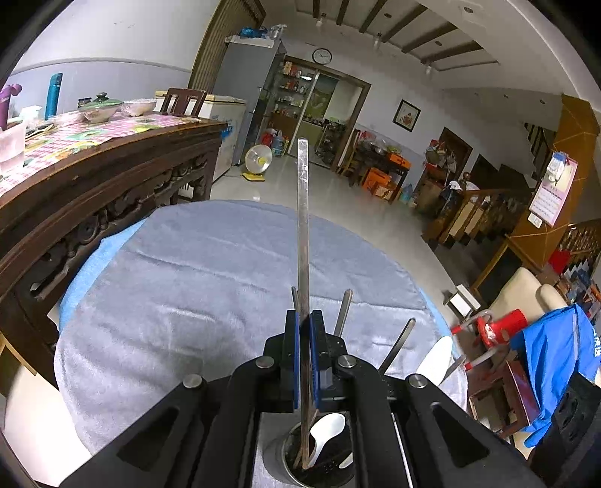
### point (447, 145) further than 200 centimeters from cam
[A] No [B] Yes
B

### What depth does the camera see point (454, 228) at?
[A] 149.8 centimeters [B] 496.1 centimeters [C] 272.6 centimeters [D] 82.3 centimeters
C

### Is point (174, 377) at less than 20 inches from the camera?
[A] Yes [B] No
A

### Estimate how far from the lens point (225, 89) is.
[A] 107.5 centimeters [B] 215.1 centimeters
B

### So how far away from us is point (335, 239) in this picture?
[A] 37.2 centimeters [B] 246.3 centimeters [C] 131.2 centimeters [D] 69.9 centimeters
D

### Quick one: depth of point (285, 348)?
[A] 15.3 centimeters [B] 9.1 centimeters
B

